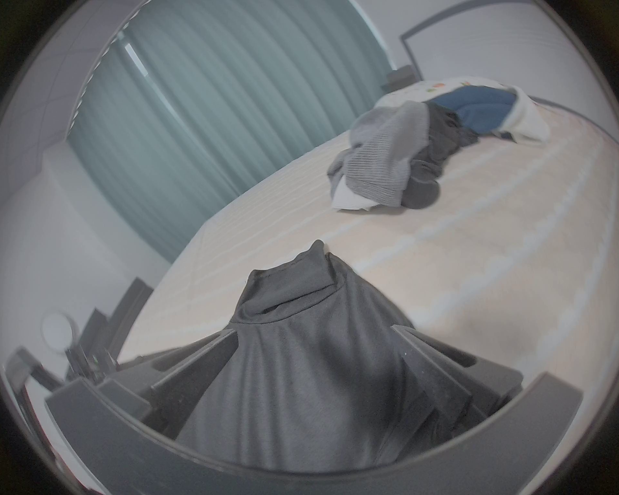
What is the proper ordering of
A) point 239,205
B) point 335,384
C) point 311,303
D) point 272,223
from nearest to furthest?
point 335,384
point 311,303
point 272,223
point 239,205

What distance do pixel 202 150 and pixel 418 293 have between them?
1681 millimetres

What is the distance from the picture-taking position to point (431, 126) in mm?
195

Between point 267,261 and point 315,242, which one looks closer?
point 315,242

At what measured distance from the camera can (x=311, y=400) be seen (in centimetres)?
10.4

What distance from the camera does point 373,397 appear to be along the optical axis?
8.7 cm

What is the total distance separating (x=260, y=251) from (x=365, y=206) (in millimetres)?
219

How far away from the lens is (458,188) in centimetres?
17.4

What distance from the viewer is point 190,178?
1290mm

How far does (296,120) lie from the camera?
109.4 centimetres

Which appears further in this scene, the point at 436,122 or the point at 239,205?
the point at 239,205

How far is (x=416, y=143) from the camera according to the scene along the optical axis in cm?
19.3

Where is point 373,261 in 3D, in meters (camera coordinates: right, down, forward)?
(0.071, 0.015, 0.177)

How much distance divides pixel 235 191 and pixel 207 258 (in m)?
1.108

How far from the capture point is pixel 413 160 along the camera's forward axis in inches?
7.72

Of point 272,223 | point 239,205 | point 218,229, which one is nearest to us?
point 272,223

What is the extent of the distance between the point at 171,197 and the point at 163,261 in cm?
108.4

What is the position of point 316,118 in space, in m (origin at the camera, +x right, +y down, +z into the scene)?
(0.055, -0.990, 1.091)

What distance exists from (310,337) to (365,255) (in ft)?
0.356

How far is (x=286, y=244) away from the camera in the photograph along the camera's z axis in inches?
11.71

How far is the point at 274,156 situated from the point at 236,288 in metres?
1.278

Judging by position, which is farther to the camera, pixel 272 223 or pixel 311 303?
pixel 272 223

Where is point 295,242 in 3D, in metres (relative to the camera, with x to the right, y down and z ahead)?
(-0.024, -0.008, 0.285)
